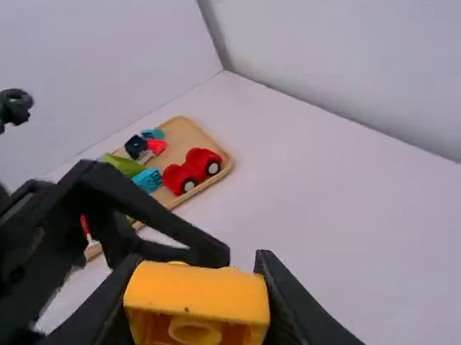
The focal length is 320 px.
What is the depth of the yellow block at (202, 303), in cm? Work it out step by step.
Real size ≈ 3.2 cm
Opposite edges: (123, 303), (268, 303)
Size in the image = 268 - 123 = 145 px
Distance from the camera = focal length × real size / size in the image = 320 × 3.2 / 145 = 7.1 cm
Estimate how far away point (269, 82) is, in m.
0.728
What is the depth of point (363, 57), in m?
0.439
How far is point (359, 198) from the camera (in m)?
0.373
